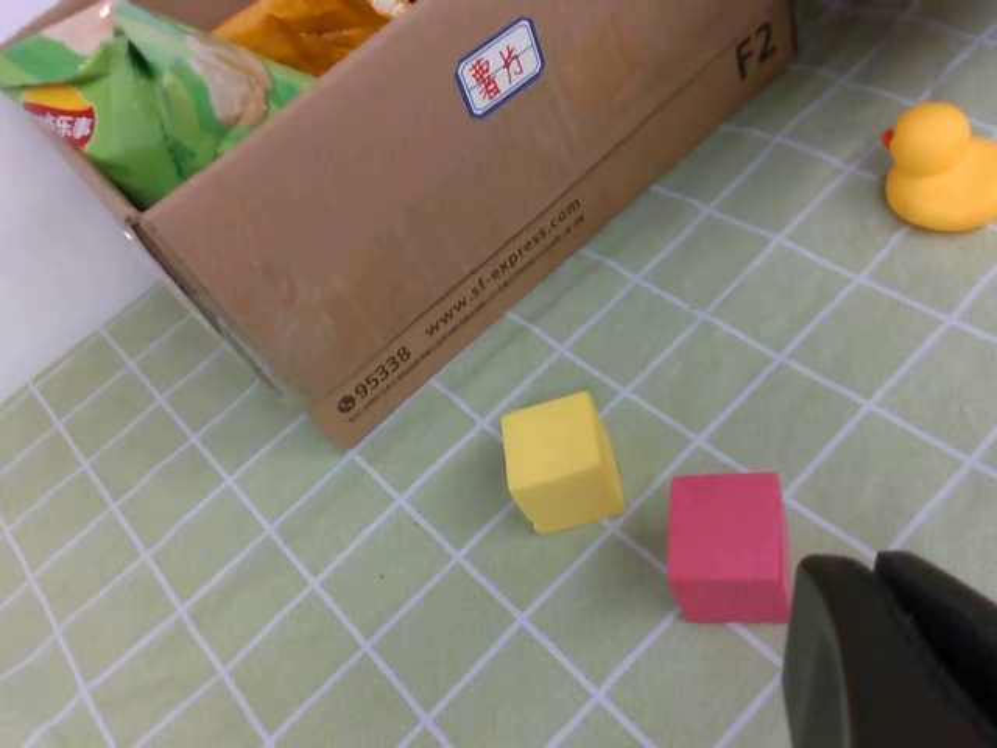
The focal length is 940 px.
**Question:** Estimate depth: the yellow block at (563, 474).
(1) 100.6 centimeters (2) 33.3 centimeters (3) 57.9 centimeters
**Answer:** (2)

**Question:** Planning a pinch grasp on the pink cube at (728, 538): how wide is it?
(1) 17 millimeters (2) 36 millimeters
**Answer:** (2)

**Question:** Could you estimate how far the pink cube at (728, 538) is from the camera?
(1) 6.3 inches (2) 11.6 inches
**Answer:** (2)

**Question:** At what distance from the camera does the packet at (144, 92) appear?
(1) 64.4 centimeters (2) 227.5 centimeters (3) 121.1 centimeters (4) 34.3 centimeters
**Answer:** (4)

